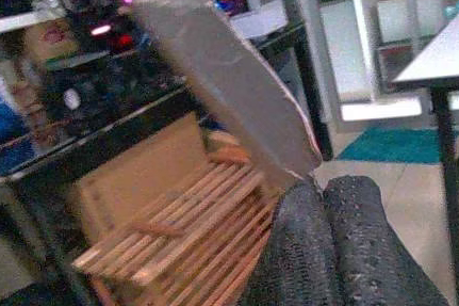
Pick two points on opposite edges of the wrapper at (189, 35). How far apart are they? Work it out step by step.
True span: about 1.7 cm
Opposite edges: (165, 57), (218, 11)
Span in pixels = sqrt((218 - 165)^2 + (57 - 11)^2) = 70 px
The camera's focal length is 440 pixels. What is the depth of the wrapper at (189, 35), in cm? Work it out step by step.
Depth = focal length * true span / span in pixels = 440 * 1.7 / 70 = 10.7 cm
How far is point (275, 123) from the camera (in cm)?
10.7
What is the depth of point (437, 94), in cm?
71.9
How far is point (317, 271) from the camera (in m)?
0.065
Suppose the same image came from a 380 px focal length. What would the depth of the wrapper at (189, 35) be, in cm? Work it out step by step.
Depth = focal length * true span / span in pixels = 380 * 1.7 / 70 = 9.2 cm
